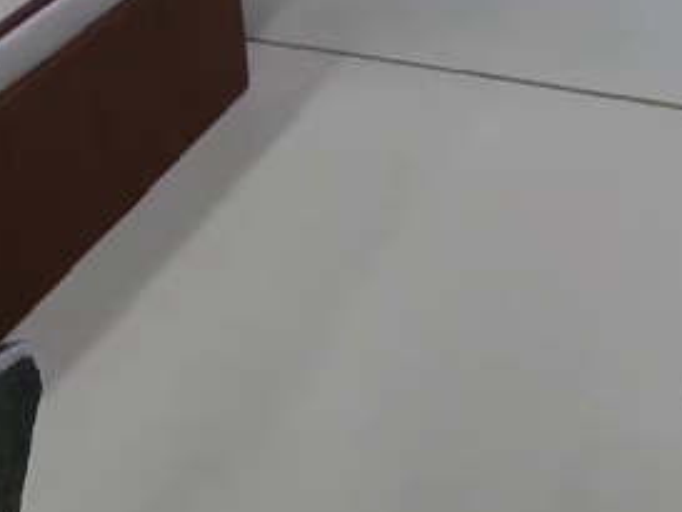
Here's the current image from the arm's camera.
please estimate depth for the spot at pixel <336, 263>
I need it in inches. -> 9.2 in
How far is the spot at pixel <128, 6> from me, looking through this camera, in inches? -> 9.2 in
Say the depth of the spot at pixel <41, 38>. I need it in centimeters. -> 21.2 cm
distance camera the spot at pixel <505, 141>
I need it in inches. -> 10.5 in
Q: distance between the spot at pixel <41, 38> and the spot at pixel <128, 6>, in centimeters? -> 2.8 cm
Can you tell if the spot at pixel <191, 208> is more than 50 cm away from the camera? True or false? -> false
